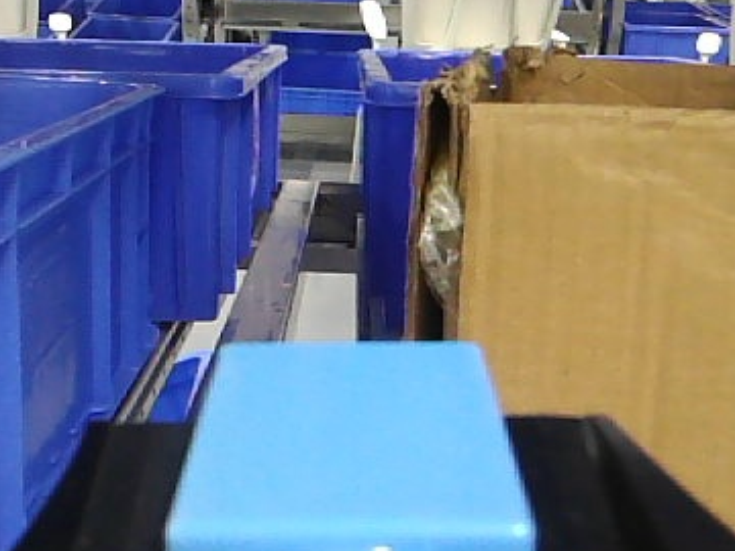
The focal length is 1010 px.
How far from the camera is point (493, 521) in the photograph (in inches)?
3.31

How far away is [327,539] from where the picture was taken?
0.084 meters

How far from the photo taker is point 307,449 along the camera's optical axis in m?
0.093

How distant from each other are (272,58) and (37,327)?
1.642 ft

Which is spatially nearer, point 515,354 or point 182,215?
point 515,354

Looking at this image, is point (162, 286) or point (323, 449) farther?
point (162, 286)

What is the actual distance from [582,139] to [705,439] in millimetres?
108

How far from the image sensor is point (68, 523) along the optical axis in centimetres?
9.4

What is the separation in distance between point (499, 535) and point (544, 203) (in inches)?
10.04

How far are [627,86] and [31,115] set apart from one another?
1.168 feet

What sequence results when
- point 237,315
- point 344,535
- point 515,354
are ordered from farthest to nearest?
point 237,315 > point 515,354 > point 344,535

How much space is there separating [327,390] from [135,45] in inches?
38.48

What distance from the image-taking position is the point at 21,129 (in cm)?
60.9

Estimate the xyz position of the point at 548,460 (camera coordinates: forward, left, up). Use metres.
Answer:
(0.104, -0.018, -0.019)

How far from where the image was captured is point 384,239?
0.681 m

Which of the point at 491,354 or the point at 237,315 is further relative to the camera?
the point at 237,315

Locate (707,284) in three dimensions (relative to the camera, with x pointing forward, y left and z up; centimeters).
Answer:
(33.0, -10.9, -0.3)

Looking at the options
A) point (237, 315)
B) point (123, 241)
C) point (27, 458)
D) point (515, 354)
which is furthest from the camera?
point (237, 315)

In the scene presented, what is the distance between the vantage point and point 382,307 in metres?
0.698

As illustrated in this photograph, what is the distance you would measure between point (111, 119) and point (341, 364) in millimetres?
407

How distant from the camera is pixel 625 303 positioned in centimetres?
33.4

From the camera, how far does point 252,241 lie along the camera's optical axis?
0.799 metres

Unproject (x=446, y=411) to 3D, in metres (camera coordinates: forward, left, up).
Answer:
(0.099, -0.008, -0.013)
